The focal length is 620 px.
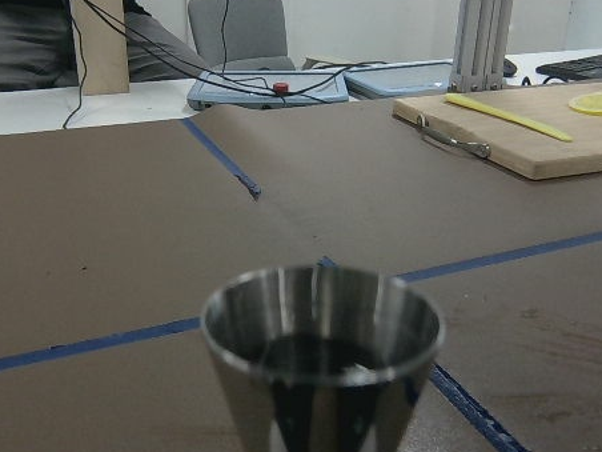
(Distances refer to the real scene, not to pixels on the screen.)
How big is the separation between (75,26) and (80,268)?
3.067ft

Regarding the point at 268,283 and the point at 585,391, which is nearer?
the point at 268,283

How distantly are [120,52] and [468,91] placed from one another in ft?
2.347

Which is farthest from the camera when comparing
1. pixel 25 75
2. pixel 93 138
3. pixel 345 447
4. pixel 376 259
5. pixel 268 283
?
pixel 25 75

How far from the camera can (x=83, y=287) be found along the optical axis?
0.363m

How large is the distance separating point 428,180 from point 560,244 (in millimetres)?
134

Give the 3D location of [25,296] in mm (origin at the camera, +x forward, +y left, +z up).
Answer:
(352, 159, -41)

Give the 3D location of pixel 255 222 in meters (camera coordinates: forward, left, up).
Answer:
(0.453, 0.034, 0.003)

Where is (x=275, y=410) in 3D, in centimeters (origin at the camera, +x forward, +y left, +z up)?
(12.3, 0.5, -3.6)

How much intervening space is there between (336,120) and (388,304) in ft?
1.876

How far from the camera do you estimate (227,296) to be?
14.2cm

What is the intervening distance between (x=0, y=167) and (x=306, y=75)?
82.4 cm

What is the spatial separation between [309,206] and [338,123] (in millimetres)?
241

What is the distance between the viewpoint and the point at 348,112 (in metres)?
0.736

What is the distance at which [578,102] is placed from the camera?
2.339 ft

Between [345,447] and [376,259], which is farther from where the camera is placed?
[376,259]

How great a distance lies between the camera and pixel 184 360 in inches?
12.00

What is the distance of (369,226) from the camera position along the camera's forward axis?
451 millimetres

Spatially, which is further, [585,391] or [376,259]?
[376,259]

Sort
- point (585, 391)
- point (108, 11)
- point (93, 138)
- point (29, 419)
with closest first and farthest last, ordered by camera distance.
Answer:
1. point (29, 419)
2. point (585, 391)
3. point (93, 138)
4. point (108, 11)

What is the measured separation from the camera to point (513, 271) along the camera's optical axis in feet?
1.304

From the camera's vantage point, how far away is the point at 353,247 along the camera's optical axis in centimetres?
42.0

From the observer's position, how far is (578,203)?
49.9 centimetres
